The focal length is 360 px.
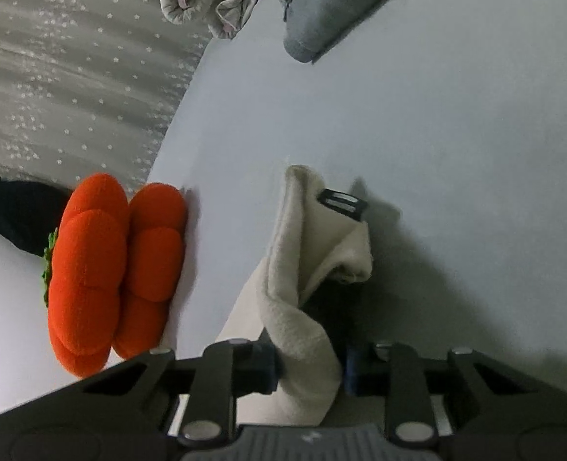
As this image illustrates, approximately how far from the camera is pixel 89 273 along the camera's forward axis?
49.7cm

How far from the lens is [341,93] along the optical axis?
30.9 cm

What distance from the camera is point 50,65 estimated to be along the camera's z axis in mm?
1853

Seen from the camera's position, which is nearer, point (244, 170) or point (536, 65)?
point (536, 65)

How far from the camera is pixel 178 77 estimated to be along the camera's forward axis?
2.188 meters

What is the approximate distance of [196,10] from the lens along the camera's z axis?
0.791 meters

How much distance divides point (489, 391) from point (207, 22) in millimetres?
1021

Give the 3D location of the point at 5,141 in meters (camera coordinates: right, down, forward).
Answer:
(-2.042, -0.656, 2.019)

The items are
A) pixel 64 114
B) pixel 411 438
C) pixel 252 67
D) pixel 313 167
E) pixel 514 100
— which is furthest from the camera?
pixel 64 114

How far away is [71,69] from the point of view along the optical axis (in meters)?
1.920

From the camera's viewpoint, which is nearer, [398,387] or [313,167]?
[398,387]

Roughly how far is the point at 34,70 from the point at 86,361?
7.416 ft

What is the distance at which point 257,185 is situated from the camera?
1.356ft

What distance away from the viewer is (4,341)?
169.0cm

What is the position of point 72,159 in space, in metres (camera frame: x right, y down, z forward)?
(-1.527, -0.515, 2.270)

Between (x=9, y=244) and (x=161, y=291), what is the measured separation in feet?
8.260

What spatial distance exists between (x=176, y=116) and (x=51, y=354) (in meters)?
1.671

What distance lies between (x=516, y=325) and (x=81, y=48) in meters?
2.552

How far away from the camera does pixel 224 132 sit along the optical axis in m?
0.613

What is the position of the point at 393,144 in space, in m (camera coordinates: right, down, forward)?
(0.073, -0.058, 0.232)

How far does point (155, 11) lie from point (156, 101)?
616 millimetres

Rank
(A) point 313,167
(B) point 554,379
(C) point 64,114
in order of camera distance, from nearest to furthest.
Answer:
(B) point 554,379, (A) point 313,167, (C) point 64,114

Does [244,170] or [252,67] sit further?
[252,67]
